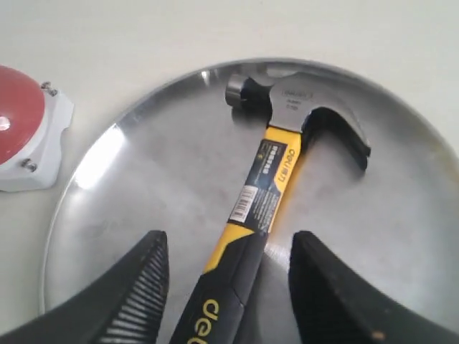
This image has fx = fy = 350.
Is the gripper currently to the right of the plate at pixel <166, 170>, so that it must move left? Reply YES or NO. Answer: YES
wrist view, how much up or down to line the jaws with the red button at pixel <21, 94> in cm? Reply in plain English. Answer: Roughly 2.6 cm up.
In which direction and by how much should the end effector translate sideways to align with the red button at pixel <21, 94> in cm? Reply in plain English. Answer: Looks like 14.4 cm left.
Is the hammer handle at pixel <211, 318> higher or lower than the gripper's aim point in the wrist camera, and by what distance in cm? Reply in plain English. Answer: Move 6.6 cm down.
How far forward of the tool tip is the red button at pixel <21, 94>, along the tool axis in cm? Reply in plain English. Answer: 15.4 cm.
